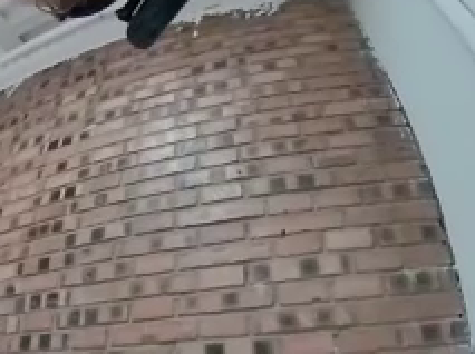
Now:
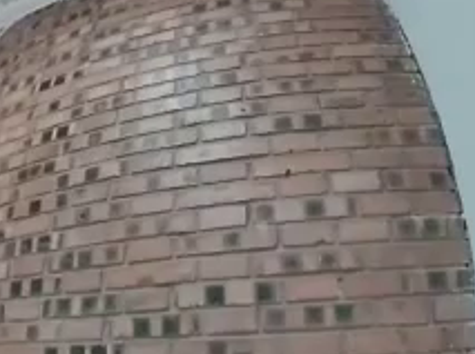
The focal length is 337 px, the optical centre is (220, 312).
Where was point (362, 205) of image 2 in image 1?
[355, 262]
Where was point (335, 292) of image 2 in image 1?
[331, 348]
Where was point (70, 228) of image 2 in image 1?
[77, 286]
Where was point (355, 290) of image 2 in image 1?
[350, 346]
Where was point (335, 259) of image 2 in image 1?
[330, 316]
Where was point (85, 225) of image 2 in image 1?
[92, 284]
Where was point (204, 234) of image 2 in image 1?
[203, 294]
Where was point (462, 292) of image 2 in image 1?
[456, 343]
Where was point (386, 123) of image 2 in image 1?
[378, 179]
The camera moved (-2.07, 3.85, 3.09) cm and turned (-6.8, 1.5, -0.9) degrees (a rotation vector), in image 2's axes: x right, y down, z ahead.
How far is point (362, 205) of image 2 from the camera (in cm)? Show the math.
In image 1: (355, 262)
Lens distortion: too large to triangulate
Estimated depth ≈ 67.8 cm
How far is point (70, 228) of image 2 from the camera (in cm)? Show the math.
In image 1: (77, 286)
Lens distortion: too large to triangulate
Estimated depth ≈ 81.9 cm
